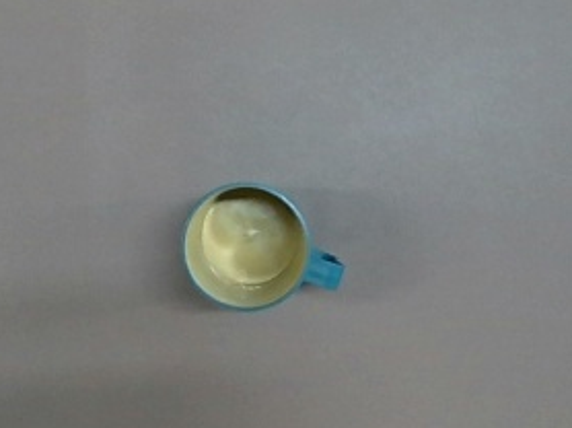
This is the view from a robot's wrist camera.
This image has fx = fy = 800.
Q: Using a camera-centered coordinate system with x forward, y right, z up, where is the cup, in mm?
A: (593, -6, -24)
